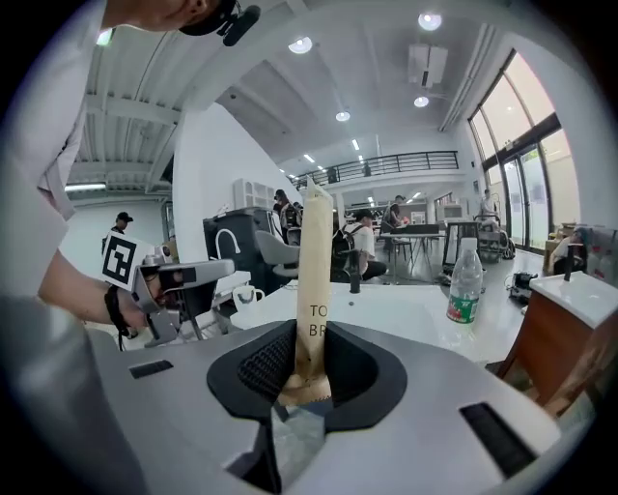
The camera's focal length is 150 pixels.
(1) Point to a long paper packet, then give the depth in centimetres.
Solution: (314, 281), 10 cm
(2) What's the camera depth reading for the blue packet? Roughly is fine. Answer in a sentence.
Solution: I don't see the blue packet anywhere in the frame.
